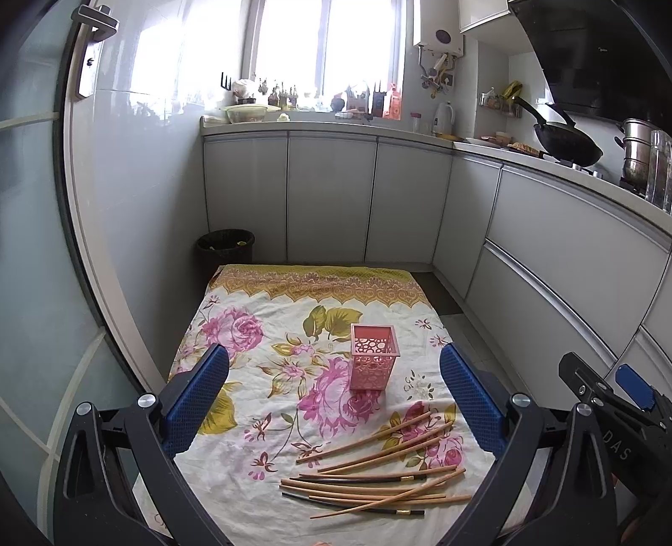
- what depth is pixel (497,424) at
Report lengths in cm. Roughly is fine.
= 6
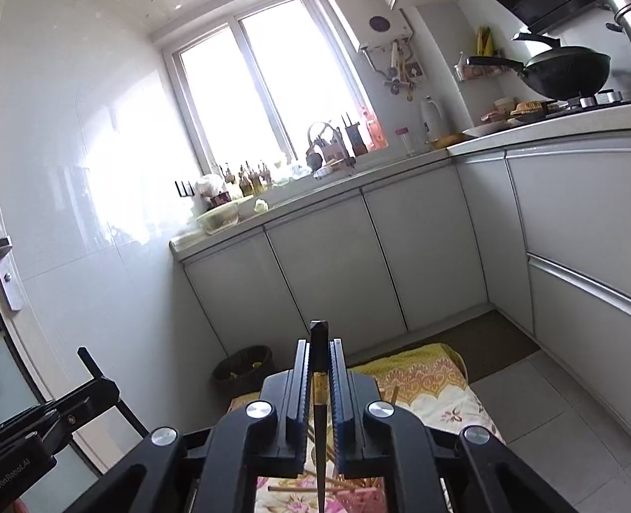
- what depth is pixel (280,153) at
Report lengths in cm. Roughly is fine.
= 176
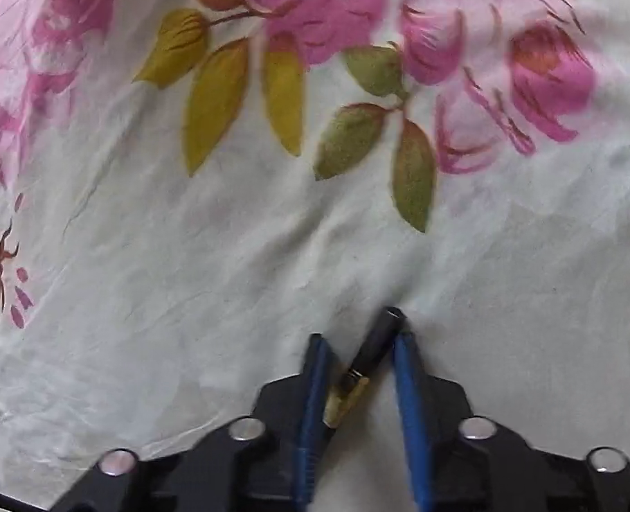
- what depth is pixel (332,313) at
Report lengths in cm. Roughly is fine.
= 14
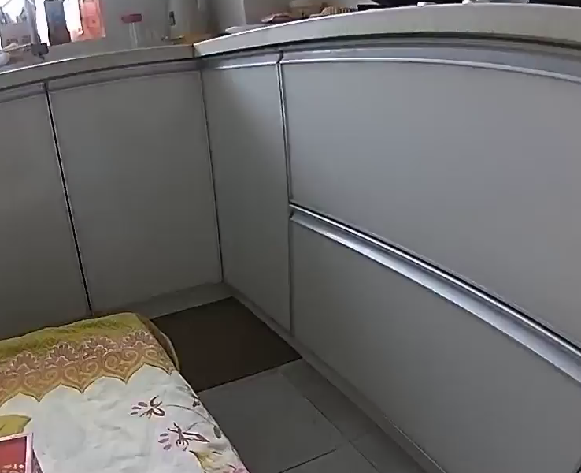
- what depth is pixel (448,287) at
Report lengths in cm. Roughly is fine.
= 69
